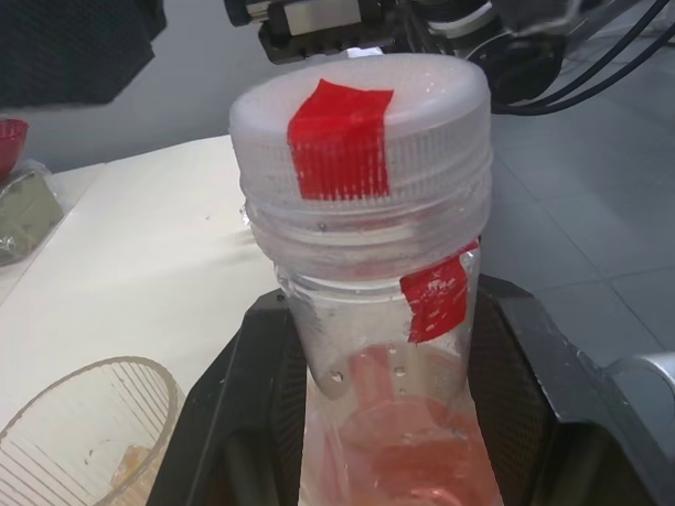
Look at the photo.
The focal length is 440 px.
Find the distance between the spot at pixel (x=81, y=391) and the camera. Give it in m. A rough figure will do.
0.18 m
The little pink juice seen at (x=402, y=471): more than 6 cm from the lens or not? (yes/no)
Yes
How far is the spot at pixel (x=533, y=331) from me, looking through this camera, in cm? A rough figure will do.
6 cm
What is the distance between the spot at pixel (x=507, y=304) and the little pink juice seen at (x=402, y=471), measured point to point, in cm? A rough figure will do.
4 cm
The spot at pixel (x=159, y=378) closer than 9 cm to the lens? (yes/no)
No
